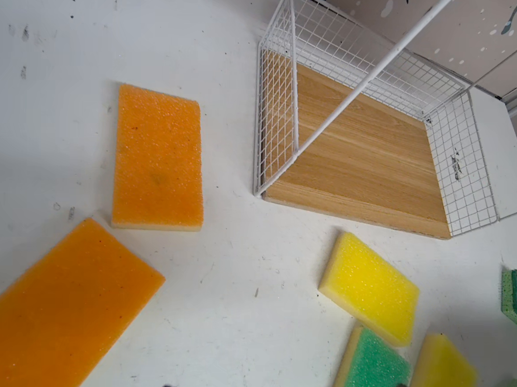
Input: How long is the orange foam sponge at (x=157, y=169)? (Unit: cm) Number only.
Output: 11.7
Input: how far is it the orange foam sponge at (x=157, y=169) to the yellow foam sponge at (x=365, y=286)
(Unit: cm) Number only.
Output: 22.9
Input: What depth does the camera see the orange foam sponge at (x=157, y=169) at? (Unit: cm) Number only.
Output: 24.9
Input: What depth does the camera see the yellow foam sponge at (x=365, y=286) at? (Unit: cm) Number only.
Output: 31.9
